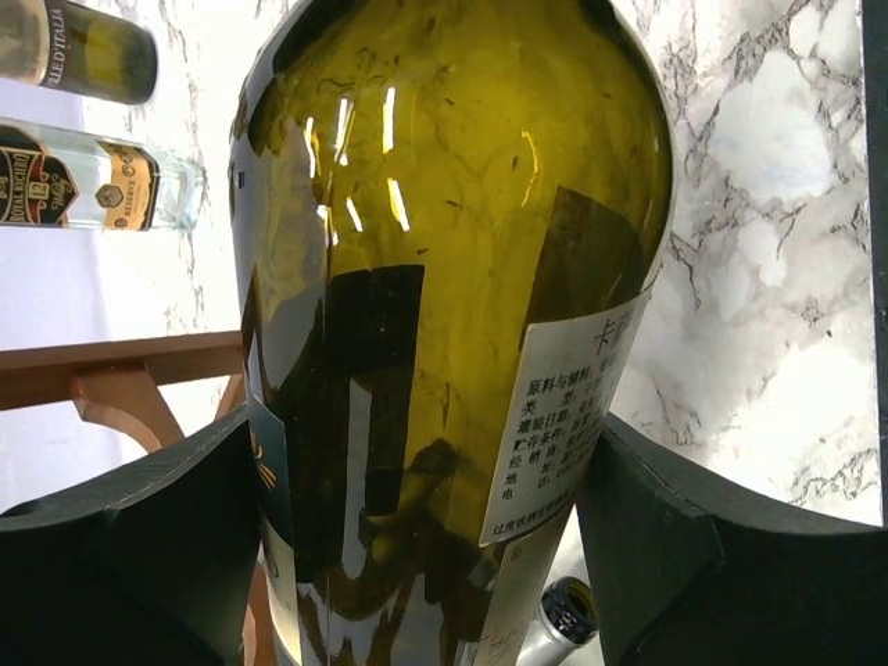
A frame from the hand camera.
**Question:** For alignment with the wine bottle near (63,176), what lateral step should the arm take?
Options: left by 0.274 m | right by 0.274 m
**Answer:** left by 0.274 m

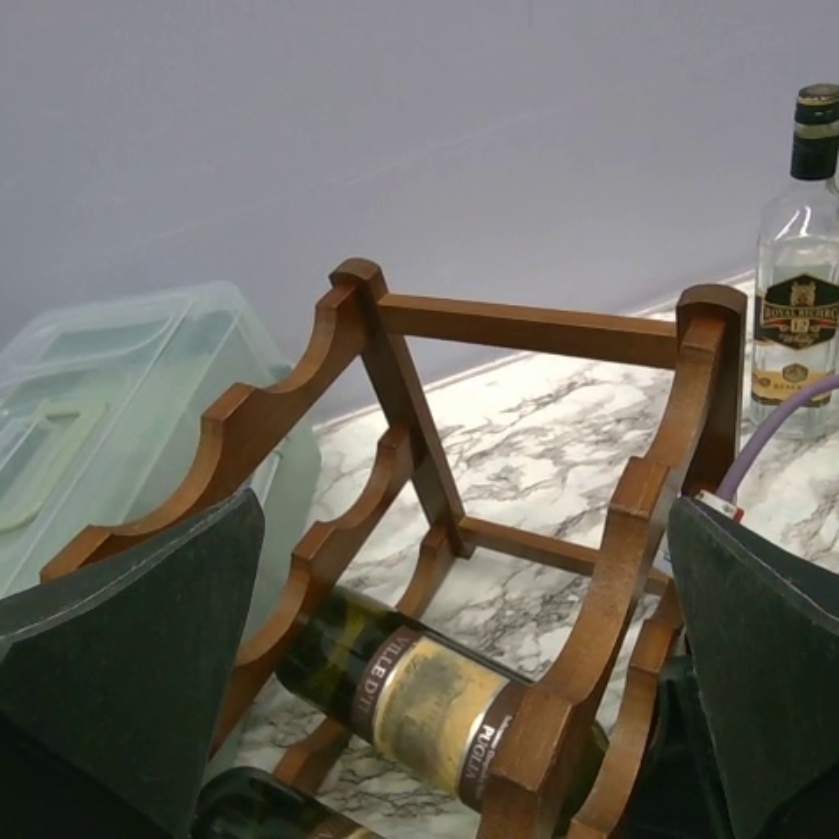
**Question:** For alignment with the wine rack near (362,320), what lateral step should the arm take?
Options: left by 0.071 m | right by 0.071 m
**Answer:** left by 0.071 m

